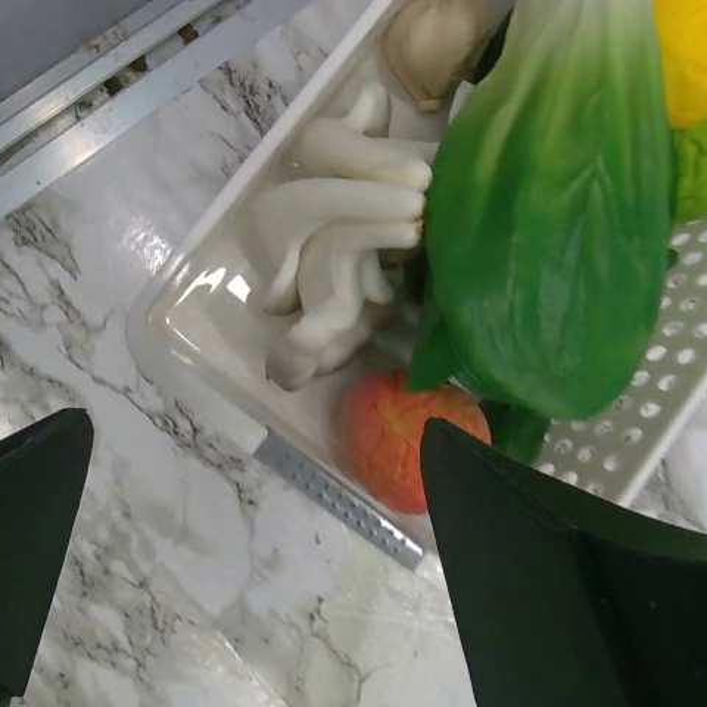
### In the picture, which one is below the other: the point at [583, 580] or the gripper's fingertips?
the point at [583, 580]

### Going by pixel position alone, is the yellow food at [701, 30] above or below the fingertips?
above

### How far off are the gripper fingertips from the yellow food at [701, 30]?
around 23.2 cm

